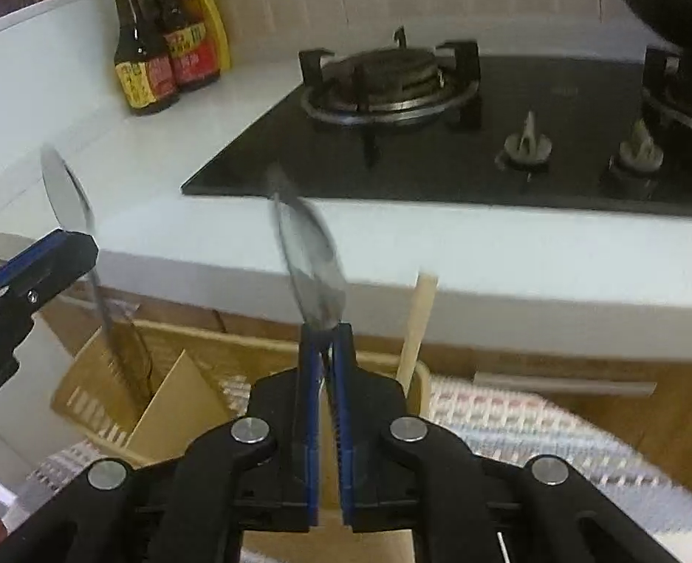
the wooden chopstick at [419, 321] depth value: 170mm
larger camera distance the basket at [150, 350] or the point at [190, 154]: the point at [190, 154]
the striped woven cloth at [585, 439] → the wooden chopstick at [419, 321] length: 196mm
